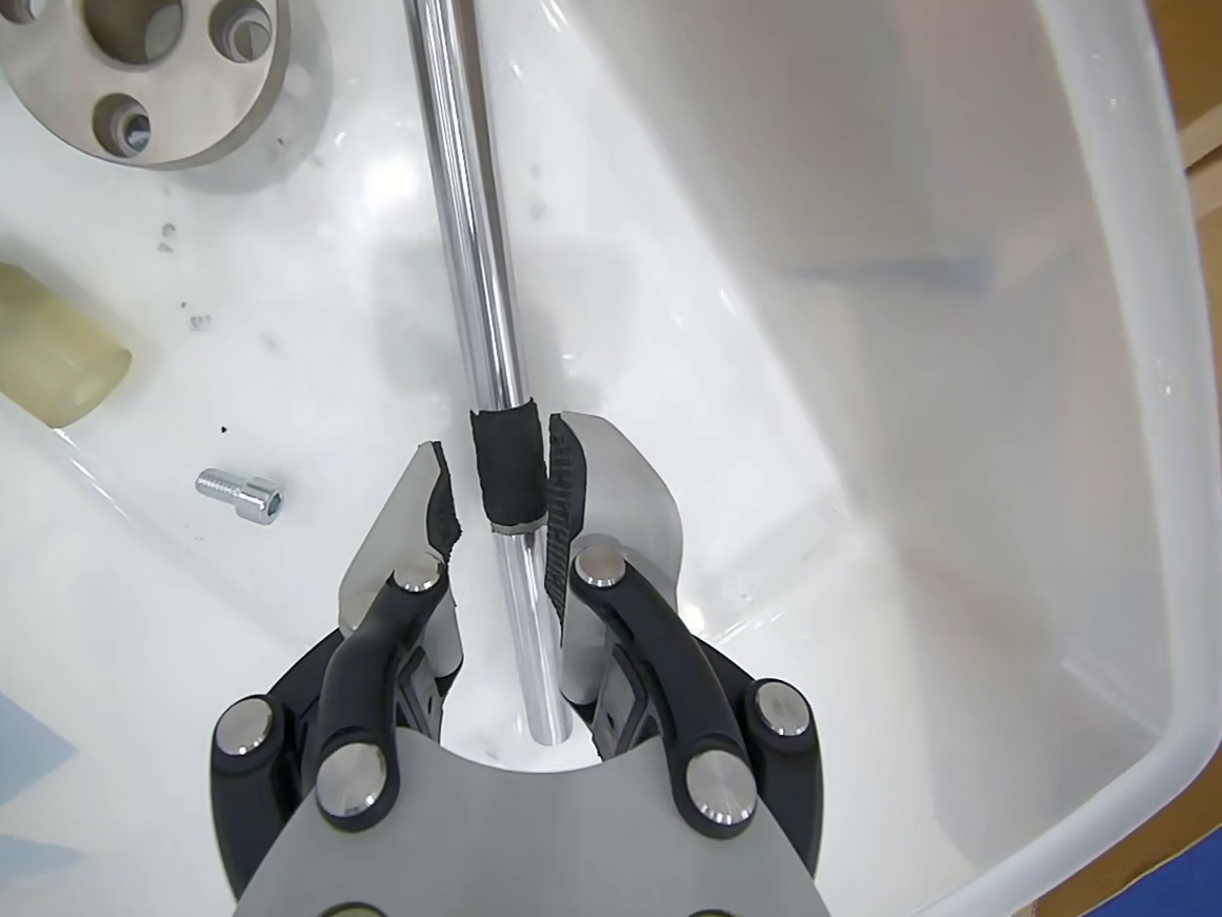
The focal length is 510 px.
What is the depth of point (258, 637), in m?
0.162
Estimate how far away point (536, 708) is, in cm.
18.1
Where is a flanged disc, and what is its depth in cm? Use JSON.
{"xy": [140, 34], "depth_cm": 10.1}
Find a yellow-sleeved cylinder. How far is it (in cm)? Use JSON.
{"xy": [17, 327], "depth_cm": 11.2}
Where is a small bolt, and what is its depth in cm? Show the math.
Position in the image: (240, 496)
Edge pixels: (198, 476), (280, 509)
Apparent span = √((280 - 198)² + (509 - 476)²) = 88 px
Actual span ≈ 2.3 cm
Distance from the camera = focal length · actual span / apparent span = 510 · 2.3 / 88 = 13.3 cm
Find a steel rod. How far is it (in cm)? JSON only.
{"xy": [460, 160], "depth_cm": 11.4}
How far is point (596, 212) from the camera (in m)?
0.134
